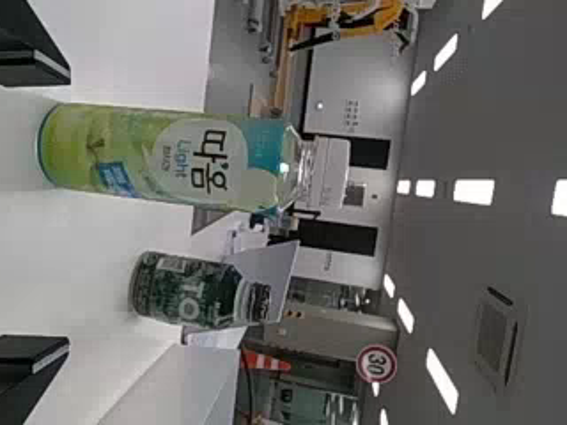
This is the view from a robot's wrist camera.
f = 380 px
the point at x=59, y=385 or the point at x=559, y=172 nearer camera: the point at x=59, y=385
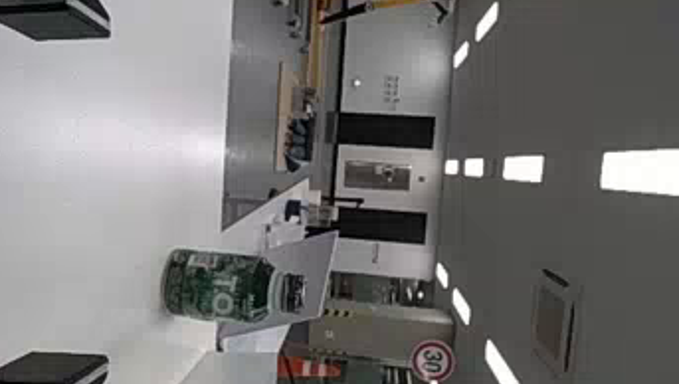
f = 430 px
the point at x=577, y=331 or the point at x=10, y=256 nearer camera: the point at x=10, y=256
